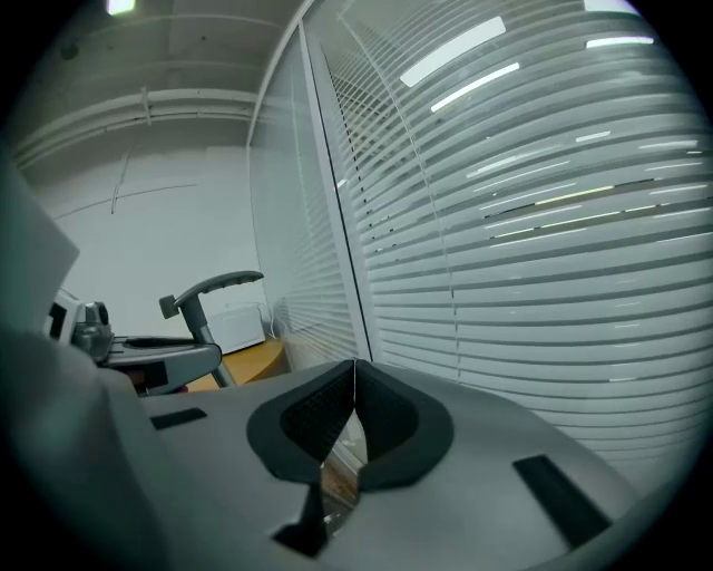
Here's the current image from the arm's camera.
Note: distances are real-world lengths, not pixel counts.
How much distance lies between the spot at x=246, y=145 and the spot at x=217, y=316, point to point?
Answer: about 1523 millimetres
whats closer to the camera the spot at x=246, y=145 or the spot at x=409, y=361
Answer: the spot at x=409, y=361
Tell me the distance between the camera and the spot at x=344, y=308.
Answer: about 360 millimetres
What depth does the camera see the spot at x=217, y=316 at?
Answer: about 751 millimetres
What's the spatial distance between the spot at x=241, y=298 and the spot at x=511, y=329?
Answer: about 1396 millimetres
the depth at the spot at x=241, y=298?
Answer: about 1087 millimetres
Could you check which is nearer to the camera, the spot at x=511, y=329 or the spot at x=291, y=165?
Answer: the spot at x=511, y=329
